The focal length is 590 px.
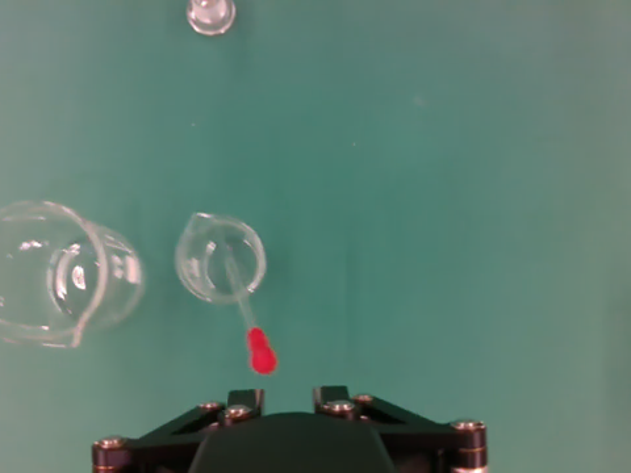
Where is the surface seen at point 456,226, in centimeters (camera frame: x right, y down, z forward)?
(11.1, -0.8, 47.2)

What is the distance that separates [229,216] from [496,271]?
0.21 m

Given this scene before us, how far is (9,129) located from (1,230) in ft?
0.27

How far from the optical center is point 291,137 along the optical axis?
1.567 feet

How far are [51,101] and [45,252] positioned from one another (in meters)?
0.12

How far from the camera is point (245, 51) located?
484 millimetres

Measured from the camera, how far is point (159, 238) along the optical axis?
1.534ft

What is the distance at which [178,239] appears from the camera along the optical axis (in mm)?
468

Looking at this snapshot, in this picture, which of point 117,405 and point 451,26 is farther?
point 451,26

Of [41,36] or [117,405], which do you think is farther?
[41,36]

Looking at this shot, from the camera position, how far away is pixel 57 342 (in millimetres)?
455

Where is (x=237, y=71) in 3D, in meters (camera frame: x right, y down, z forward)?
(-0.064, -0.134, 0.483)

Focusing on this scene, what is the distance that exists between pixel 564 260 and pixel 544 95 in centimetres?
13.3

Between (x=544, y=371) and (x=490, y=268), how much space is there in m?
0.09

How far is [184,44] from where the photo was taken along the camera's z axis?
1.588 ft

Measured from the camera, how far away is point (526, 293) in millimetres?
468

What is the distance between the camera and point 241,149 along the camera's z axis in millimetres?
476

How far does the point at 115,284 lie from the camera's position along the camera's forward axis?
0.46 m

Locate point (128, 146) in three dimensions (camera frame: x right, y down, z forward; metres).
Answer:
(-0.151, -0.072, 0.475)

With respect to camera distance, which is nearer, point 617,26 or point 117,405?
point 117,405

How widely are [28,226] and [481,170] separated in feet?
1.19
